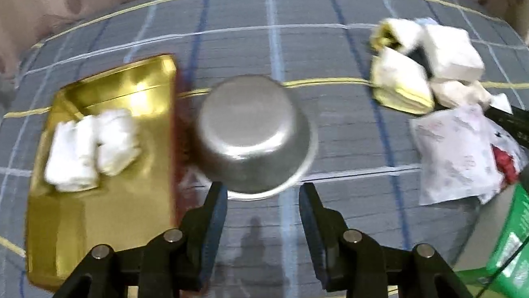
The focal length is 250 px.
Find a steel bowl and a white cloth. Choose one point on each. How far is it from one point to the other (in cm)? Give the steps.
Steel bowl: pixel (256, 142), depth ~ 19.0 cm
White cloth: pixel (451, 54), depth ~ 20.9 cm
Offset across the image ~ 23.3 cm
Depth offset = 20.9 - 19.0 = 1.9 cm
Distance = sqrt(offset across the image**2 + depth offset**2) = sqrt(23.3**2 + 1.9**2) = 23.4 cm
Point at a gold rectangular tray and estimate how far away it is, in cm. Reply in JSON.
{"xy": [132, 206], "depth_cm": 20.2}
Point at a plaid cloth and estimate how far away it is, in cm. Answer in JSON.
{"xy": [305, 25], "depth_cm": 32.4}
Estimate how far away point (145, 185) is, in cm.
21.4
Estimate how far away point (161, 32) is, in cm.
33.8
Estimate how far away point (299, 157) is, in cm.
21.2
